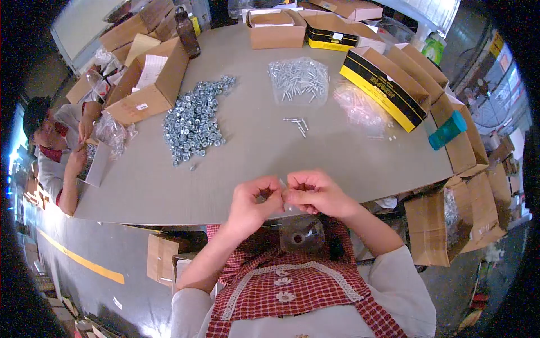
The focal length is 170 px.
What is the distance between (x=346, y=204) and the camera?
28.6 cm

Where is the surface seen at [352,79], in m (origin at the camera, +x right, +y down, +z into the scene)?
(0.250, -0.285, 0.452)

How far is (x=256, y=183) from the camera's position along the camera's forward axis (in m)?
0.285

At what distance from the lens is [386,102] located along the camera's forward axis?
409mm

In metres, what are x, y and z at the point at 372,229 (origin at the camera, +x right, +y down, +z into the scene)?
(0.208, 0.126, 0.303)

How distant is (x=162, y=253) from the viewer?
0.771 m

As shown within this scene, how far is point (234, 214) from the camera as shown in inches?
10.54

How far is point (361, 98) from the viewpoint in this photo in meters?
0.435

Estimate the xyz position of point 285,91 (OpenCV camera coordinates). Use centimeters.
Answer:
(3.4, -22.5, 46.5)

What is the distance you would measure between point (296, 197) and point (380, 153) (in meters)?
0.291

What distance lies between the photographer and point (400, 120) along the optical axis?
399 millimetres

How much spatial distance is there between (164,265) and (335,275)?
3.208ft

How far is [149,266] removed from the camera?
0.727 meters

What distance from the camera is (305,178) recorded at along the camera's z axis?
0.284 meters
